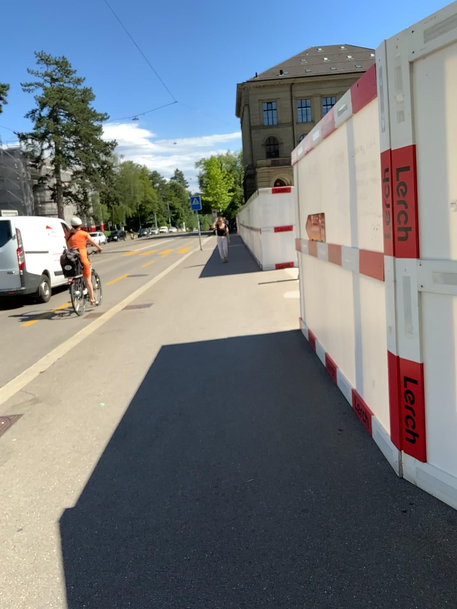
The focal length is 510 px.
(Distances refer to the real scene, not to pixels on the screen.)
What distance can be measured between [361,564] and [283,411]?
1699mm

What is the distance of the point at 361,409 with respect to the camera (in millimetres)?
3398

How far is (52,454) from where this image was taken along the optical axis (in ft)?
10.9

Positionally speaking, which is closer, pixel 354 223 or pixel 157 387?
pixel 354 223

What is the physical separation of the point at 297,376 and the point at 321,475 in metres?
1.80

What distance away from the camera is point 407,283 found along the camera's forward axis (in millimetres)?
2420

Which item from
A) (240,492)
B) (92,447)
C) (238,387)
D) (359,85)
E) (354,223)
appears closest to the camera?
(240,492)

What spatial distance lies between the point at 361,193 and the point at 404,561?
6.43ft

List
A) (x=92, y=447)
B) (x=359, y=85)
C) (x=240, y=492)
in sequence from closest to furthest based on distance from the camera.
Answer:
(x=240, y=492), (x=359, y=85), (x=92, y=447)

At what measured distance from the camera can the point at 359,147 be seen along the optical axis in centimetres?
306

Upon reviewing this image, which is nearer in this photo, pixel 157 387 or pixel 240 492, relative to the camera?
pixel 240 492

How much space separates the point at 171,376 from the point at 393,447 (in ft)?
8.17

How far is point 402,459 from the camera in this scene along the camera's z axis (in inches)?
104

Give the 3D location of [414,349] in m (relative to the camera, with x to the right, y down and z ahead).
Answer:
(0.88, 0.22, 2.43)

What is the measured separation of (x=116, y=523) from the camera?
2.46m

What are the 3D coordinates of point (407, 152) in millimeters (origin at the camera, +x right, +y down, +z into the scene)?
(798, -676, 2297)

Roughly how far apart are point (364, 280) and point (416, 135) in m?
0.99

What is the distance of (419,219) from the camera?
7.52 ft

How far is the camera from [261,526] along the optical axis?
232 cm

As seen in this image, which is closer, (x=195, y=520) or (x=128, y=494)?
(x=195, y=520)

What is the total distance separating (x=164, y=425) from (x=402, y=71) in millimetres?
2637

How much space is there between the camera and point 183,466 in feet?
9.81

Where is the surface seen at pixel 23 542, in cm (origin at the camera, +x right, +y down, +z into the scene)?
(-96, 112, 239)
